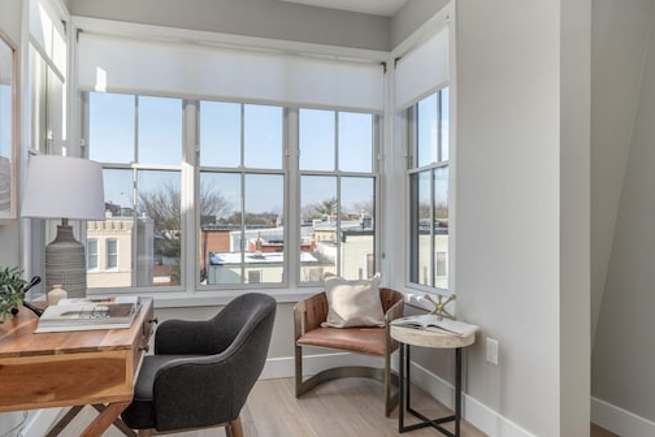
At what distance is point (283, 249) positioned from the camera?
3469 mm

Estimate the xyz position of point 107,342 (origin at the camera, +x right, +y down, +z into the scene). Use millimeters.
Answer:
(-702, 396, 1326)

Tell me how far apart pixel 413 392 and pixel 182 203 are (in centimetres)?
220

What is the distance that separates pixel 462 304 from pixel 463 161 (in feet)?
2.95

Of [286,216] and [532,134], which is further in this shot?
[286,216]

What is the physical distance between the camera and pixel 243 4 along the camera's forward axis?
3.25 metres

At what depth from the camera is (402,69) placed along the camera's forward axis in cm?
351

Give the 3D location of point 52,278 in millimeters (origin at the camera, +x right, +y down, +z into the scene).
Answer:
(-1295, 285, 1956)

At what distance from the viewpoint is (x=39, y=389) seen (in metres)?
1.23

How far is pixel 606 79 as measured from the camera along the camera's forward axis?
2.37 m

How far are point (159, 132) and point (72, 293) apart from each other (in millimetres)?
1559

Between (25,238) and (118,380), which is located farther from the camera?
(25,238)

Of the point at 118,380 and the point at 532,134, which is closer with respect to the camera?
the point at 118,380

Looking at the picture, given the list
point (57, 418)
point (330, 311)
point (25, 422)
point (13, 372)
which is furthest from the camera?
point (330, 311)

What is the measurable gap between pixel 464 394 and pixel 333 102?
2.35m

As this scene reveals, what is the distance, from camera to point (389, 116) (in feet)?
11.9

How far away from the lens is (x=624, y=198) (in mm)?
2542

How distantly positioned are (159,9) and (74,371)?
8.89ft

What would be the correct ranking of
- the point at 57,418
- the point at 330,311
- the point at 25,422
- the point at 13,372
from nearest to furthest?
the point at 13,372 → the point at 25,422 → the point at 57,418 → the point at 330,311

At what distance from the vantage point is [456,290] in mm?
2781

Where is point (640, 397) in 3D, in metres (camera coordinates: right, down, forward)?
(1.71, 0.98, 2.42)

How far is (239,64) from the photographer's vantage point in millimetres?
3301

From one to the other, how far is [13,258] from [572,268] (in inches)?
104
